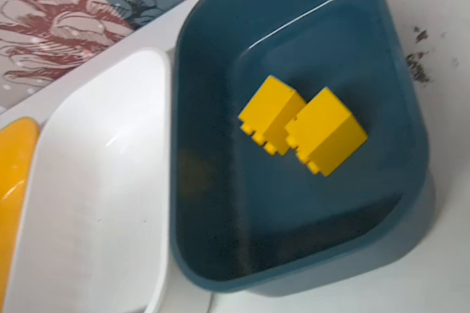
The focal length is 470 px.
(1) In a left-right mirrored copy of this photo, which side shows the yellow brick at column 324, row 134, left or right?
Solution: left
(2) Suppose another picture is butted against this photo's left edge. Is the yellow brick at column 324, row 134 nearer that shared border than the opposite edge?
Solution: no
